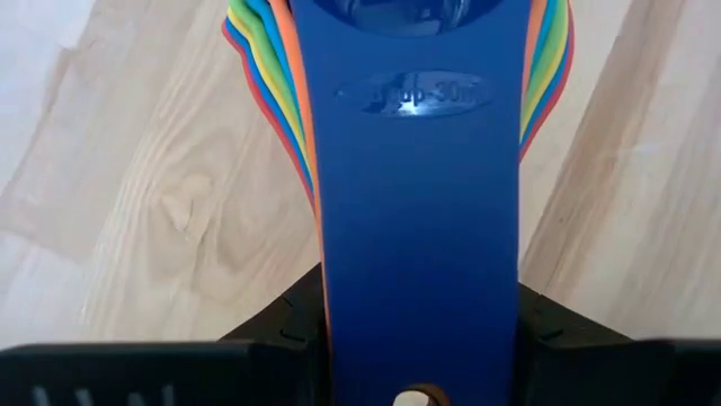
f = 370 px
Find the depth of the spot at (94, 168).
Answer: 17.7 cm
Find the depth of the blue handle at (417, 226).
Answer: 6.3 cm
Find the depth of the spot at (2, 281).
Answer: 17.5 cm
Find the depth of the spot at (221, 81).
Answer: 17.8 cm
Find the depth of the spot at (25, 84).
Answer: 17.8 cm
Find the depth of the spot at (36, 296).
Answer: 17.5 cm
